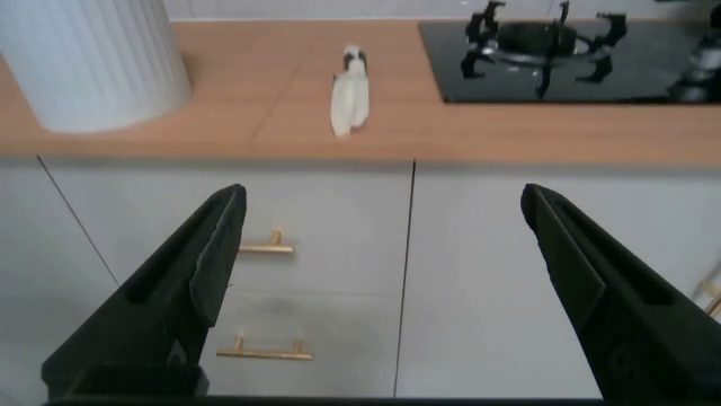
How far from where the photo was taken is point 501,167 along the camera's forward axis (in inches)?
14.81

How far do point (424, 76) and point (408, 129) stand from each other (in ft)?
0.569

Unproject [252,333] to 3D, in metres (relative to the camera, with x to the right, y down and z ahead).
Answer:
(-0.173, 0.214, 0.602)

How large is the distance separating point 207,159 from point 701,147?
1.636 ft

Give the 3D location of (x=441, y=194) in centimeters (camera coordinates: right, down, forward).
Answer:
(9.1, -0.9, 40.4)

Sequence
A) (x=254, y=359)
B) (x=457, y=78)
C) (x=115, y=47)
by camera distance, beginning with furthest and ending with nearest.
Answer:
(x=254, y=359) → (x=457, y=78) → (x=115, y=47)

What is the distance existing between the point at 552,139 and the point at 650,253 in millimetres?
235

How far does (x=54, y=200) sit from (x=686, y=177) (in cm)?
69.4

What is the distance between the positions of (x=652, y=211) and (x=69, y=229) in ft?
2.275

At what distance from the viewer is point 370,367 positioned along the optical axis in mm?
680

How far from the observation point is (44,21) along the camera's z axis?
0.310 m

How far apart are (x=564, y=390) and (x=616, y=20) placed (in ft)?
2.327

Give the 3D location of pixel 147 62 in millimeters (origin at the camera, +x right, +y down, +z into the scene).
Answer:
(-216, -144, 373)

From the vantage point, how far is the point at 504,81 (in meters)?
0.485

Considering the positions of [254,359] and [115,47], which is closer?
[115,47]

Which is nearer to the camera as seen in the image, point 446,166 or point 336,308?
point 446,166

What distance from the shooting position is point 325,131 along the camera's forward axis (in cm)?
37.1

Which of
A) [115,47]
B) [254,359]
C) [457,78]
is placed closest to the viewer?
[115,47]

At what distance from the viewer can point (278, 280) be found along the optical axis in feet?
1.683

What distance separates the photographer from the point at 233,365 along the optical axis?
68.7cm

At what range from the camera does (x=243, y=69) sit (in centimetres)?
53.4

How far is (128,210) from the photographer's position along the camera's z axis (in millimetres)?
430

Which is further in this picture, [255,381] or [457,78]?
[255,381]
